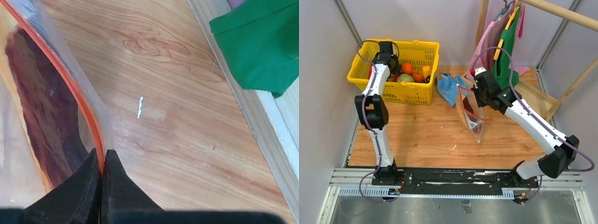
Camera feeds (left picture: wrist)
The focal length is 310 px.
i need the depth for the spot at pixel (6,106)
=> 34.6 cm
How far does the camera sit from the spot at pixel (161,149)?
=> 38.7 cm
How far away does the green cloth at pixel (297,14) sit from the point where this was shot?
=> 20.5 cm
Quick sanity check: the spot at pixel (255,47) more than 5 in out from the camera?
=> yes
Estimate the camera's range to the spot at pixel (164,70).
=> 38.0 cm
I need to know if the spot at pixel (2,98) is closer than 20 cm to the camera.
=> no
